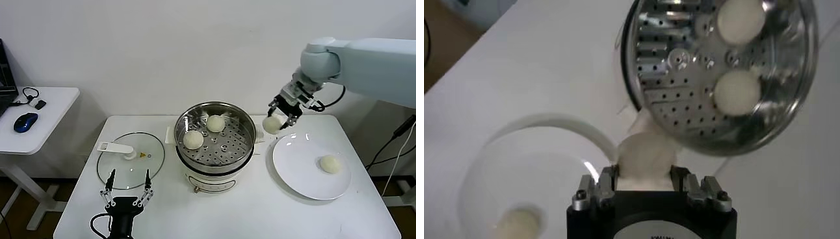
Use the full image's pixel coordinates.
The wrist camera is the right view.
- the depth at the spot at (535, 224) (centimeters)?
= 46.3
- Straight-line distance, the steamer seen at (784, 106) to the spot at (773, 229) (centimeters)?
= 49.3
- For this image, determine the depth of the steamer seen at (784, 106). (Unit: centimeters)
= 33.4
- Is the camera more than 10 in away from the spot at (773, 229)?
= yep
